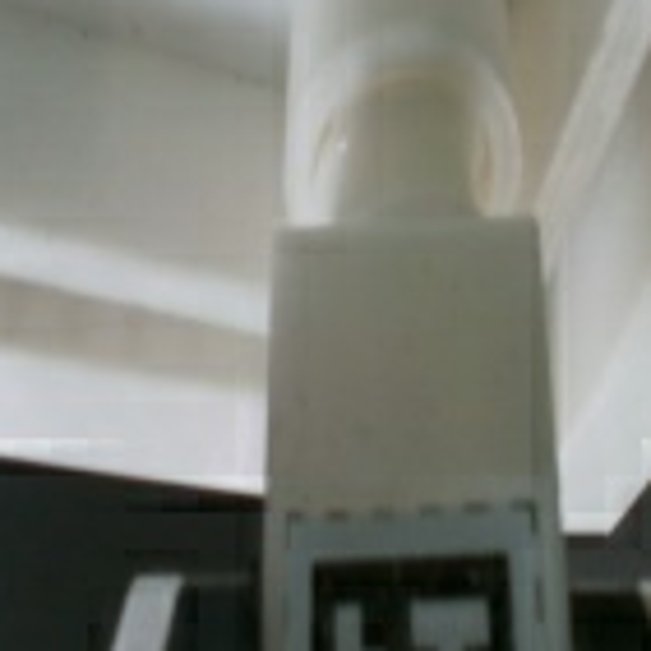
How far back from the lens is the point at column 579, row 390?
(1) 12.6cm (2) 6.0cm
1
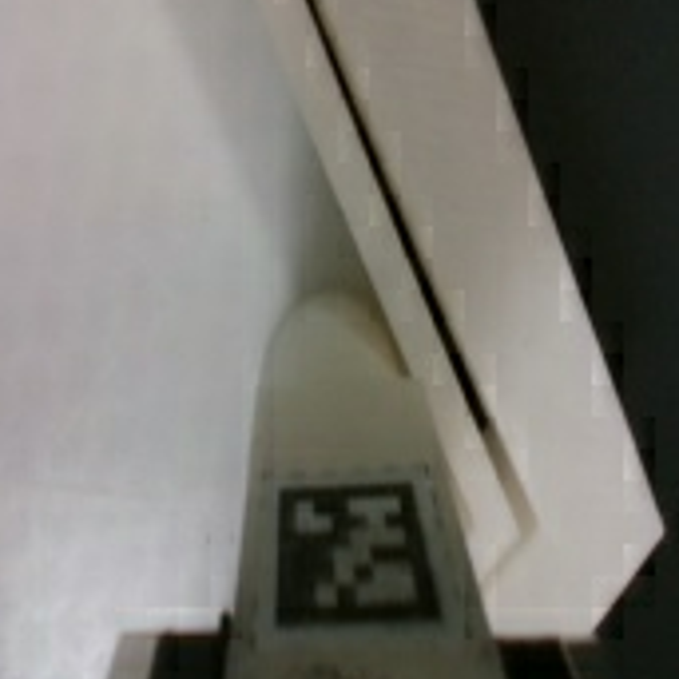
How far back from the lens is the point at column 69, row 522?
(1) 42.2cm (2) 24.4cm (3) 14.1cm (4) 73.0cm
3
